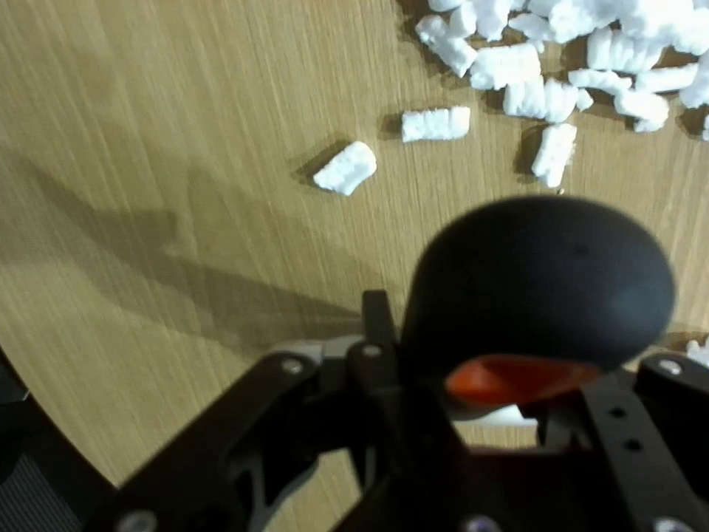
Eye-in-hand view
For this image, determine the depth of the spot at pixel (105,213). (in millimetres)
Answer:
300
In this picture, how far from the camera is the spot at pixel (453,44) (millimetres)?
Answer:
240
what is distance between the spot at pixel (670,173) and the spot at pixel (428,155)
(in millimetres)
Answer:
123
